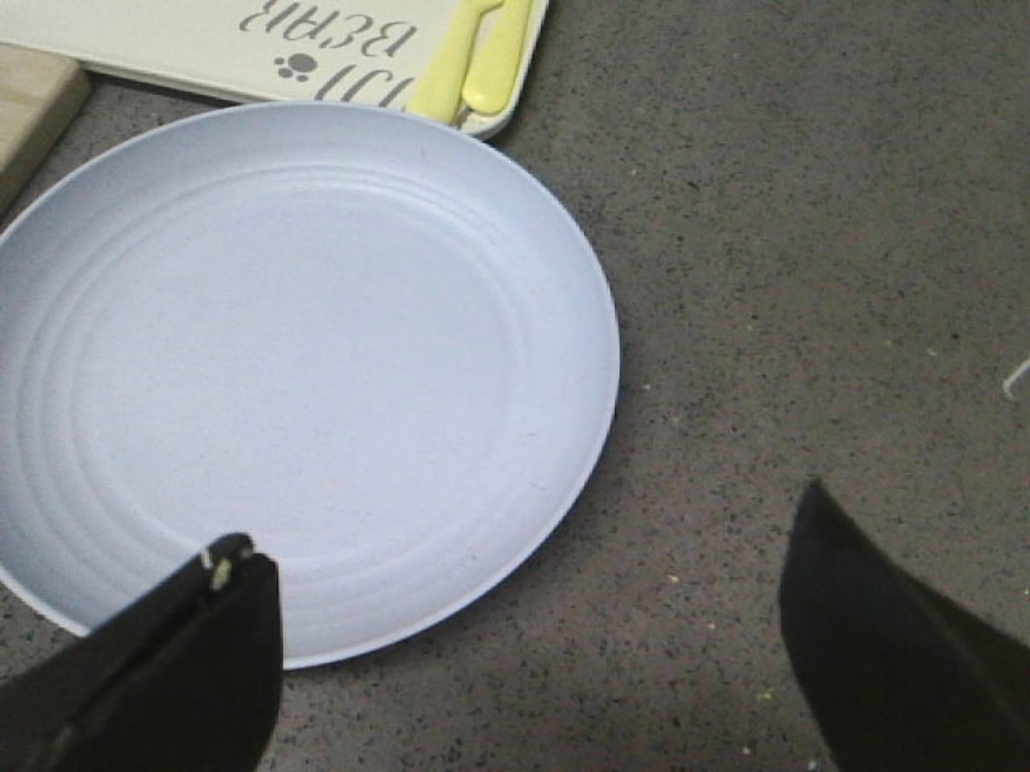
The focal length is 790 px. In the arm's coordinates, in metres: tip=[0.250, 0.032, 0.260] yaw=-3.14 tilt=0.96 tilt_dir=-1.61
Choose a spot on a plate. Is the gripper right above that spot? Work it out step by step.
Plate: pixel (313, 328)
Where the gripper would land: (504, 751)
Gap right in the image ≈ -0.074 m
Gap up in the image ≈ 0.148 m
Image right, in the arm's axes = (cos(yaw), sin(yaw)) = (cos(-3.14), sin(-3.14)) = (-1.000, -0.002)
Image up, in the arm's axes = (-sin(yaw), cos(yaw)) = (0.002, -1.000)
Move = gap right × image right + gap up × image up = -0.074 × (-1.000, -0.002) + 0.148 × (0.002, -1.000) = (0.074, -0.148) m
Goal = tip + move = (0.250, 0.032) + (0.074, -0.148) = (0.324, -0.116) m
Length of the move = √(0.074² + (-0.148)²) = 0.165 m
Lined up (within 0.02 m)? 0.165 ≥ 0.02, so no
